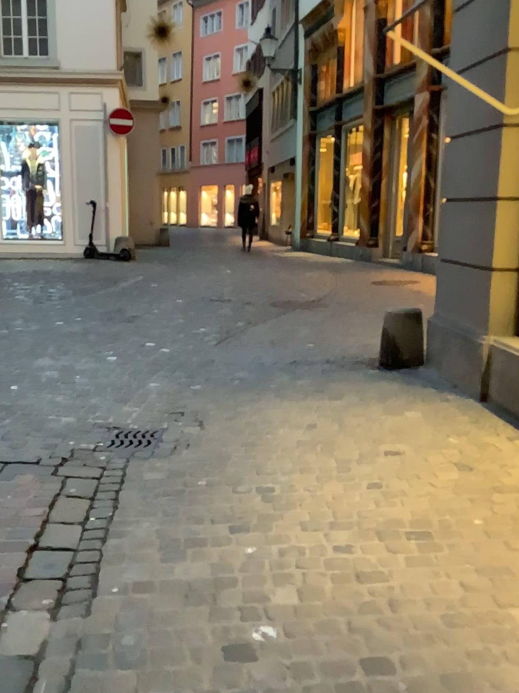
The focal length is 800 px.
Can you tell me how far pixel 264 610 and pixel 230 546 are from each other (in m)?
0.49

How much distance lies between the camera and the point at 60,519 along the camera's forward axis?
3141 millimetres

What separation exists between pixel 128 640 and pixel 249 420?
226cm

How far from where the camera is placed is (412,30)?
3895mm

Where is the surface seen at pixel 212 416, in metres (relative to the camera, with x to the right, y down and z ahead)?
(-0.27, 0.40, 4.56)

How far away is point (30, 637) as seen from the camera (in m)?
2.29

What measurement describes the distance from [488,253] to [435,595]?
279 centimetres

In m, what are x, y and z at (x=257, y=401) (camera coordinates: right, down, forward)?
(-0.01, 0.34, 4.85)

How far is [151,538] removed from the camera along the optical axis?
9.83 ft

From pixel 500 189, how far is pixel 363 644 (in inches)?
127

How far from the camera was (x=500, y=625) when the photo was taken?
2.33 meters

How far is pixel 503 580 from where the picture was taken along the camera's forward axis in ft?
8.53

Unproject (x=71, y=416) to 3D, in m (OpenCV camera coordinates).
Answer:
(-1.07, 0.40, 4.51)

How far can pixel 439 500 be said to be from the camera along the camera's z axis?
330 centimetres

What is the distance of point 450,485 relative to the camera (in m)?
3.46

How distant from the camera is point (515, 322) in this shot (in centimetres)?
474
